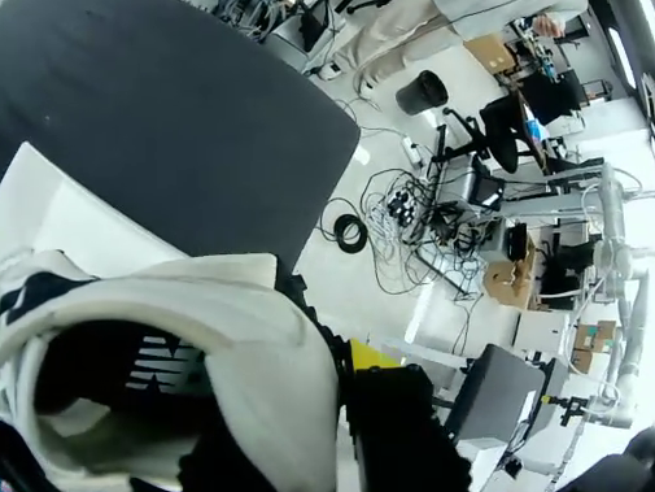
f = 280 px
Question: Which one is closer to the lens, pixel (266, 243) or the sneaker at (174, 327), in this image? Tell me briefly.
Answer: Closer: the sneaker at (174, 327)

Question: what is distance of pixel (453, 303) to the camera
(in centimeters) Tell me briefly.
Answer: 186.7 cm.

Question: Verify: pixel (157, 242) has smaller depth from the camera than pixel (335, 317). (yes/no)
Answer: Yes.

Question: Compare the depth of pixel (285, 201) and pixel (392, 261). Which is farther? Tell me briefly.
Answer: Pixel (392, 261), I'd say.

Question: Compute the depth of pixel (244, 221) in camera coordinates. (in centimeters) Tell me briefly.
Answer: Roughly 40.4 cm.

Question: Could you work out the distance between pixel (392, 261) and the sneaker at (174, 327) (centimeters)? Tell me briefly.
Answer: Around 155.4 cm, point to point.

Question: How far is it from pixel (285, 201) over to pixel (453, 303) (centimeters)? Tell me briefly.
Answer: They're about 181.9 cm apart.

Question: In three-dimensional space, how far apart are pixel (244, 221) and pixel (157, 242) (centimeters)? Tell me briefly.
Answer: roughly 13.7 cm

